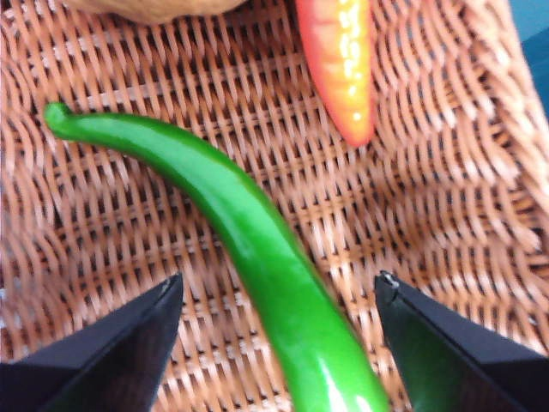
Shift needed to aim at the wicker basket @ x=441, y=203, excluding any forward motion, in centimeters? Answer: Shift 6.1 centimetres to the right and 2.0 centimetres up.
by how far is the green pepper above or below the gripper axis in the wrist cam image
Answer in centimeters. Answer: About 2.5 centimetres down.
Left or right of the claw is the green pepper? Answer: From what I can see, right.
